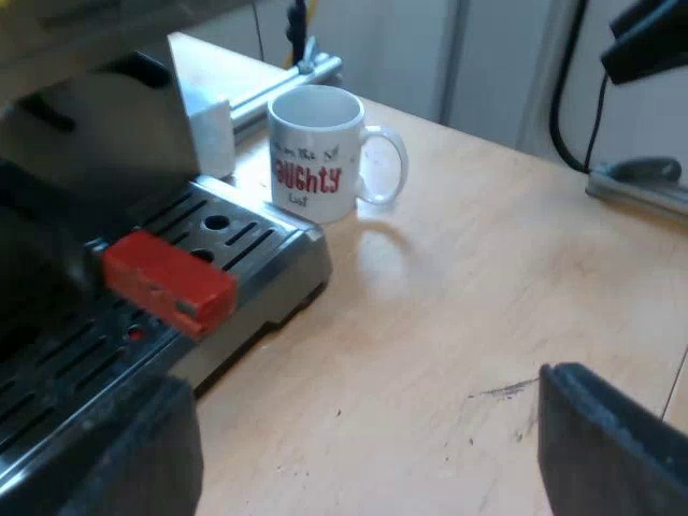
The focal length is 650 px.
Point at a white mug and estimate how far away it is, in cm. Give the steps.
Location: (317, 154)
Opposite edges: (269, 155), (405, 151)
Size in pixels = sqrt((405 - 269)^2 + (155 - 151)^2) = 136 px
Real size: about 11.6 cm
Distance from the camera = focal length * real size / size in pixels = 650 * 11.6 / 136 = 55.4 cm
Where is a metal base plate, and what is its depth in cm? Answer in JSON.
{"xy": [640, 183], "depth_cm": 61.8}
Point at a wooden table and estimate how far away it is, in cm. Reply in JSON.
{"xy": [484, 312], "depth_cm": 50.2}
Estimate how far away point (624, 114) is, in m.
1.27
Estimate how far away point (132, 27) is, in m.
0.28
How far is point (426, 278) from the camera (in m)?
0.53
